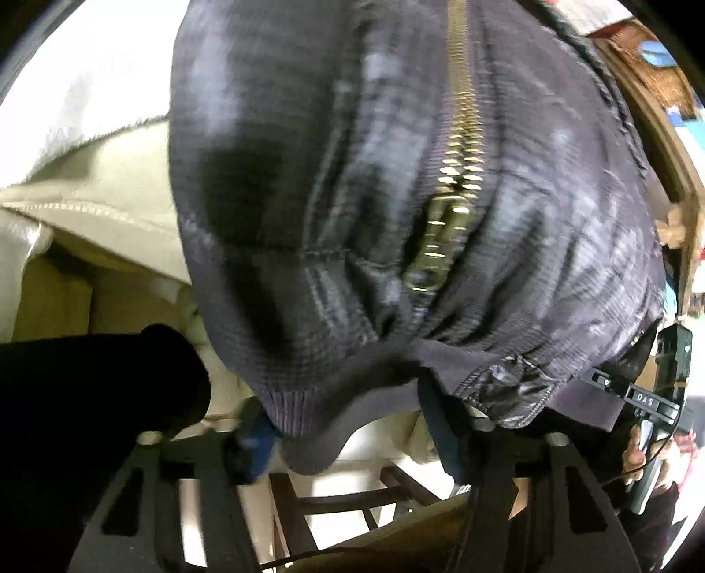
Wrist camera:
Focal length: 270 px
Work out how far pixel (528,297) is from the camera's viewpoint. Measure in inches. 4.9
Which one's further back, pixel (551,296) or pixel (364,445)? pixel (364,445)
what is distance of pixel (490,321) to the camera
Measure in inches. 5.6
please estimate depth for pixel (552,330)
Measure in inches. 6.8
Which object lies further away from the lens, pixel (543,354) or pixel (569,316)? pixel (543,354)
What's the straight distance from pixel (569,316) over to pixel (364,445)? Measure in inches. 32.5
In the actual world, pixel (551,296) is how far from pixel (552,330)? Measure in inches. 2.7
